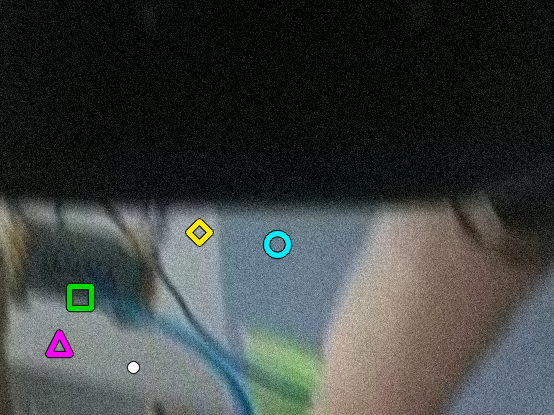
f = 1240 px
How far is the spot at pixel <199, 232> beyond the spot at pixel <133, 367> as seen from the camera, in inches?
11.4
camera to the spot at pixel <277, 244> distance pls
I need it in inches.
47.0
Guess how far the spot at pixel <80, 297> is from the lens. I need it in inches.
16.2
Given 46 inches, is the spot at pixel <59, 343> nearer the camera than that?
yes
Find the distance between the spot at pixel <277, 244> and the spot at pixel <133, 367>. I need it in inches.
12.1
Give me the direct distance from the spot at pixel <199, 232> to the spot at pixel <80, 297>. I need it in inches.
31.3
